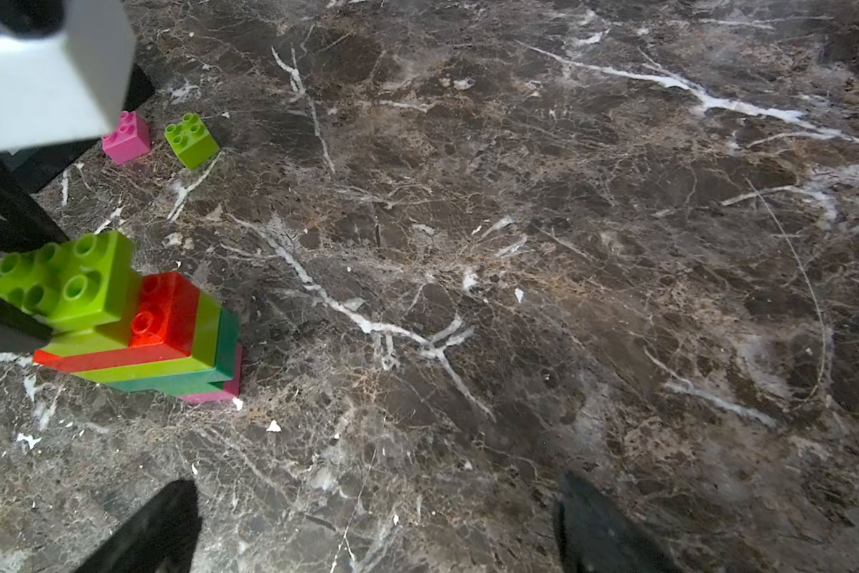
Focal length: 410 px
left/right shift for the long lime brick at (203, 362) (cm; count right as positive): -8.1
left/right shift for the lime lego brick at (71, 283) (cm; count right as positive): -11.0
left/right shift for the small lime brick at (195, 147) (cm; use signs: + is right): -14.9
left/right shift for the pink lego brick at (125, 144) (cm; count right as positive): -21.7
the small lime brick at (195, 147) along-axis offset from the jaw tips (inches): 11.0
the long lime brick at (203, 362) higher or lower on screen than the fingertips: higher
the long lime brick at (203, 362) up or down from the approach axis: down
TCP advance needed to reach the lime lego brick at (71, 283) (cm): 6.6
